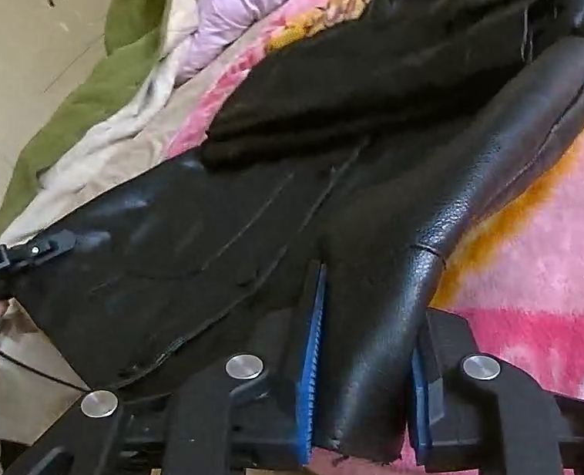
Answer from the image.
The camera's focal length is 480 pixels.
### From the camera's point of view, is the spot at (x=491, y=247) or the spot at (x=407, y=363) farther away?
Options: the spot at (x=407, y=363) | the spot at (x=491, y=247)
the spot at (x=491, y=247)

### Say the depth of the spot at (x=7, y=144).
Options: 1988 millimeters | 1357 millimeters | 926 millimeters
1988 millimeters

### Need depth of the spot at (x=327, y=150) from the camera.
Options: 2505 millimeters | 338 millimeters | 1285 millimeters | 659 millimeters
338 millimeters

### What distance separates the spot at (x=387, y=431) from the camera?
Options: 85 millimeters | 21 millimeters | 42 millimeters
85 millimeters

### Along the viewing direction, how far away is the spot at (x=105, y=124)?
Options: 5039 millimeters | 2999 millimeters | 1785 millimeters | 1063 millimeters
1063 millimeters

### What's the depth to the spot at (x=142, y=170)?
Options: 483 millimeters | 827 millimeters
827 millimeters

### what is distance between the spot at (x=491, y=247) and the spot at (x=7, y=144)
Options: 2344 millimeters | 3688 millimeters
2344 millimeters

